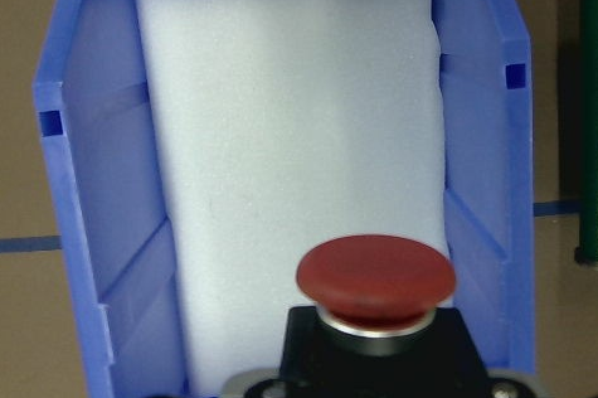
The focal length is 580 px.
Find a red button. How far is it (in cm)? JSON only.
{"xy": [377, 281], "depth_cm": 13.2}
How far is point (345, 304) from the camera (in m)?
0.130
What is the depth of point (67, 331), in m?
0.397
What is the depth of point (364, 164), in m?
0.353
